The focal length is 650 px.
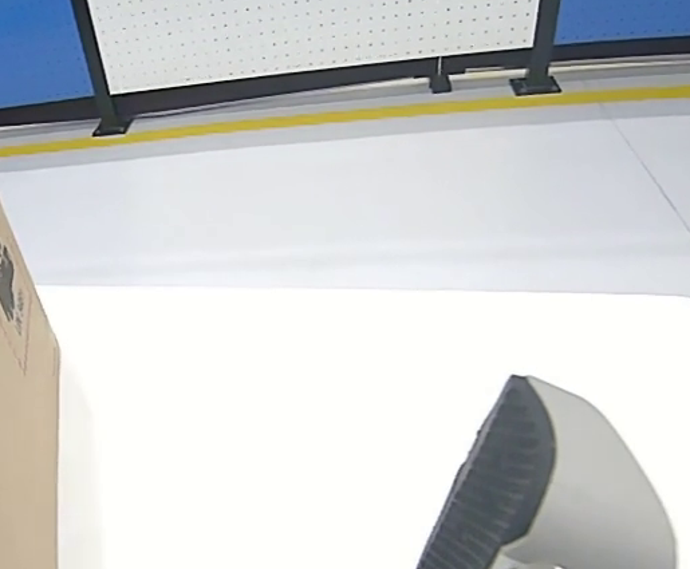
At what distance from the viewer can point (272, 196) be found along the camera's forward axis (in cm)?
186.8

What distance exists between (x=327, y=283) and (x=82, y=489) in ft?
3.846

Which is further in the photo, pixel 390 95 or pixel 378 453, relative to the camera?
pixel 390 95

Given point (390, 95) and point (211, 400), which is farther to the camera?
point (390, 95)

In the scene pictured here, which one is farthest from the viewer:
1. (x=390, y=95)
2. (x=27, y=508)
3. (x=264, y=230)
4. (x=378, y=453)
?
(x=390, y=95)

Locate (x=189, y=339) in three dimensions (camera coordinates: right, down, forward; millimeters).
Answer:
(-119, 49, 478)

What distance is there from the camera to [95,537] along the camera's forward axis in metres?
0.343

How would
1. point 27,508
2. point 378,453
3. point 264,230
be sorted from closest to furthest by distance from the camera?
1. point 27,508
2. point 378,453
3. point 264,230

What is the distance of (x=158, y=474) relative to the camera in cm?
37.9

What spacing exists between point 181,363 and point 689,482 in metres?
0.314

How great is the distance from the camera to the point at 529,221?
1.705 metres

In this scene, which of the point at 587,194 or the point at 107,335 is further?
the point at 587,194

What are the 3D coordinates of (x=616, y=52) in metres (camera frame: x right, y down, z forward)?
(0.837, -0.706, 2.344)

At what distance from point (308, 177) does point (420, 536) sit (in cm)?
164.8

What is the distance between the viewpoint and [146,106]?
93.85 inches

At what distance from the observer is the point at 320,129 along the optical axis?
7.193 ft

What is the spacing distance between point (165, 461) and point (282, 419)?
3.16 inches

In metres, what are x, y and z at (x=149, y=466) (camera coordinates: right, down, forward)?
(-0.123, 0.121, 0.384)

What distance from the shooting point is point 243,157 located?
6.765 feet

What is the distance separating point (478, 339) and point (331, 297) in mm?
111

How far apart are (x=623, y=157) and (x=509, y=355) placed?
1648 mm

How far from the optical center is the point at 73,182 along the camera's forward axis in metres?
2.015

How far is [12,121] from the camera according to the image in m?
2.369
